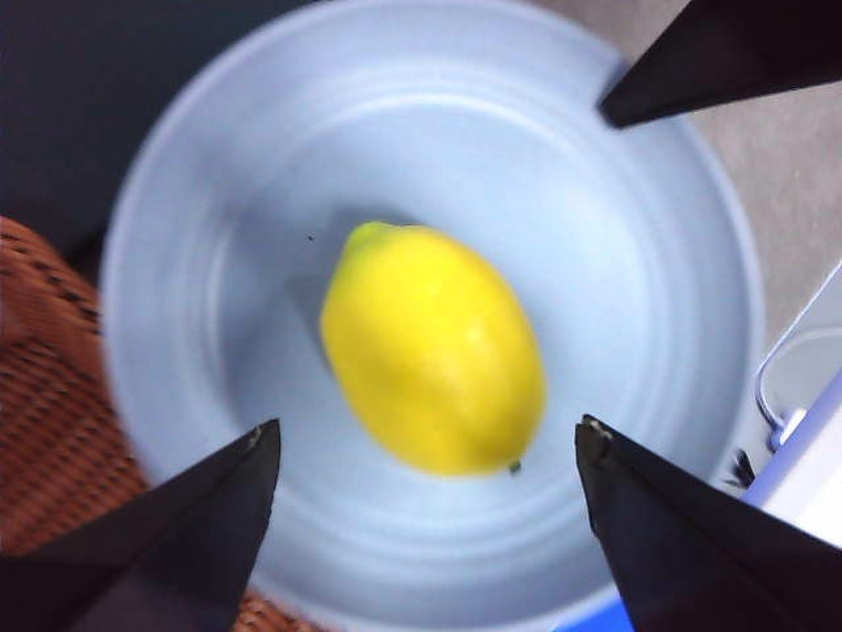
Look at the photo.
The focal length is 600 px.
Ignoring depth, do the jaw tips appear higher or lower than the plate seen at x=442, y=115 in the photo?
Lower
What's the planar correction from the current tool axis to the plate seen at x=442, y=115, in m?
Right 0.005m, up 0.064m
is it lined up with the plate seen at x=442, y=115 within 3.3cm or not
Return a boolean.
False
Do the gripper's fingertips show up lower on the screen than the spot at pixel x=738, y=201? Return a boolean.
True
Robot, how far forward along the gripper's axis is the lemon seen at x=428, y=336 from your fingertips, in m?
Approximately 0.062m
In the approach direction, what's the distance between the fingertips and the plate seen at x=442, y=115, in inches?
Approximately 4.9in
